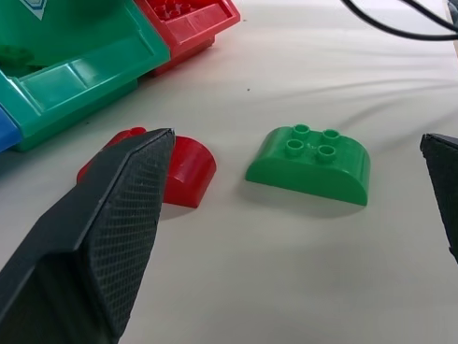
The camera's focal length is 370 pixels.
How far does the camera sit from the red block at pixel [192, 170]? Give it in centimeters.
18
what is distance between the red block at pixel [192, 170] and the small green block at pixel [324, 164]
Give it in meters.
0.06
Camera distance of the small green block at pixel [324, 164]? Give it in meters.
0.18
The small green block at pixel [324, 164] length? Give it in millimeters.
57
